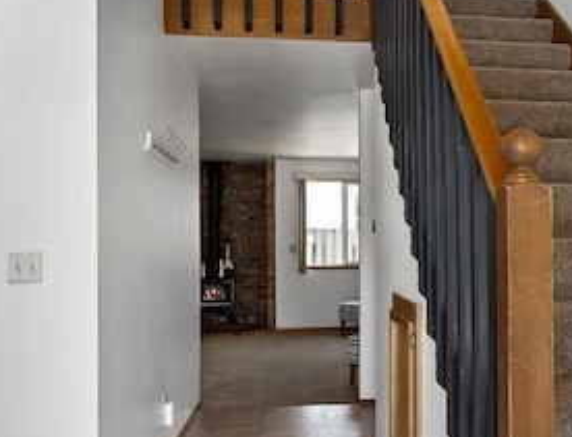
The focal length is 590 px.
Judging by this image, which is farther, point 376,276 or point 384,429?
point 376,276

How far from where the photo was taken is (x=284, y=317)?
8152 millimetres

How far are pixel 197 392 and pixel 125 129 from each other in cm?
229

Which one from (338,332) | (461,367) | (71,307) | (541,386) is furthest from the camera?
(338,332)

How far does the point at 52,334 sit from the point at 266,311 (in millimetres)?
6321

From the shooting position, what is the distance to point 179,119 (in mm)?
3395

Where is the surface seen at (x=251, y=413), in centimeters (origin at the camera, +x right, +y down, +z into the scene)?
(-24, 136, 407)

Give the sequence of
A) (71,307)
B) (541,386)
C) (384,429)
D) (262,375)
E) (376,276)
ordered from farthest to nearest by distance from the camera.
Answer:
(262,375), (376,276), (384,429), (71,307), (541,386)

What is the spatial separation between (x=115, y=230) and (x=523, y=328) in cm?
165

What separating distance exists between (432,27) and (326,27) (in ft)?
4.91

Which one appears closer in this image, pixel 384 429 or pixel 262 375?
pixel 384 429

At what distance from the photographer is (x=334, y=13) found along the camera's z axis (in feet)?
9.81

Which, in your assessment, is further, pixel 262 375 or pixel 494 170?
pixel 262 375

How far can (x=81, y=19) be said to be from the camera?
2.08 metres

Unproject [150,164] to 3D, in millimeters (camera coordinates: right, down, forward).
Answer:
(-642, -247, 2824)

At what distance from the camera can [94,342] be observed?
2.05 metres

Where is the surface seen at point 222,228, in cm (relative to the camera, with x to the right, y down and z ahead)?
(-89, 17, 840)

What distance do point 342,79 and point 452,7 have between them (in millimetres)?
740

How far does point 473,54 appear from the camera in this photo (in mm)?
3003

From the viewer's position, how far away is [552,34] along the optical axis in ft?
10.8

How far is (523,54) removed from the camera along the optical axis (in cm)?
304

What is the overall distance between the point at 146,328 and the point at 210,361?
3.55 m

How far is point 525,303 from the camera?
1039mm
